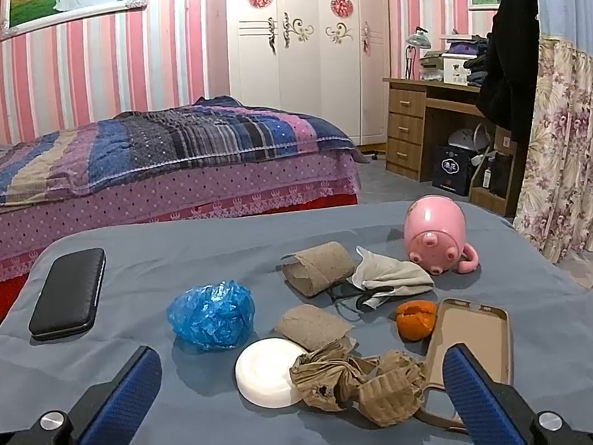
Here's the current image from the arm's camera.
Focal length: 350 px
Question: If the wrist turned the camera toward the pink pig-faced ceramic mug at (434,221), would it be turning right or left?
A: left
B: right
Answer: B

Question: If the pink pig-faced ceramic mug at (434,221) were pushed a little toward the right edge of the frame, would it get farther from the centre?
A: yes
B: no
Answer: A

